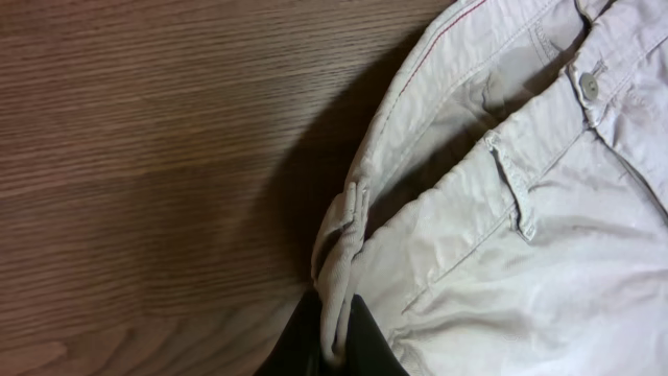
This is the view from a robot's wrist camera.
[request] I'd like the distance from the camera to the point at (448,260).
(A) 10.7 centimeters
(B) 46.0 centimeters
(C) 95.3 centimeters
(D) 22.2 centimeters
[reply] D
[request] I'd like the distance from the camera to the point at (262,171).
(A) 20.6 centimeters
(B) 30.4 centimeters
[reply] A
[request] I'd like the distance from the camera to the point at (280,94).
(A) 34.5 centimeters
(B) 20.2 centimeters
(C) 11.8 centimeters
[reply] B
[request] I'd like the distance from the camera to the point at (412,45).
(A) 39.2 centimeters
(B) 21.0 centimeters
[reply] B
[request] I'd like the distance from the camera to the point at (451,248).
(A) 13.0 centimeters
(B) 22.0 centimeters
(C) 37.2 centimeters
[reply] B
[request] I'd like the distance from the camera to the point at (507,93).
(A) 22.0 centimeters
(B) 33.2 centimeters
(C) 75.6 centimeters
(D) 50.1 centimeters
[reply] A
